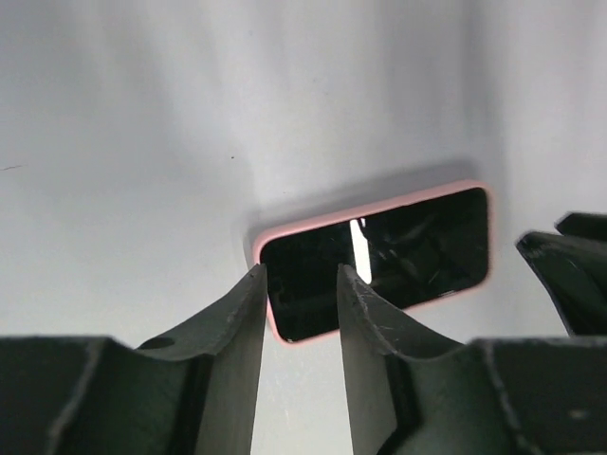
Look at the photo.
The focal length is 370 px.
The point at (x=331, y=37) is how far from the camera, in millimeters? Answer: 176 mm
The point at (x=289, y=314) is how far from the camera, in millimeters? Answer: 216 mm
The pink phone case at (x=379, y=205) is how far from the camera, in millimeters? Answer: 209 mm
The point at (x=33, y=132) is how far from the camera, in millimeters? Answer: 163 mm
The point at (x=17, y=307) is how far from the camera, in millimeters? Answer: 185 mm
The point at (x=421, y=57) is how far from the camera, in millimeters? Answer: 188 mm
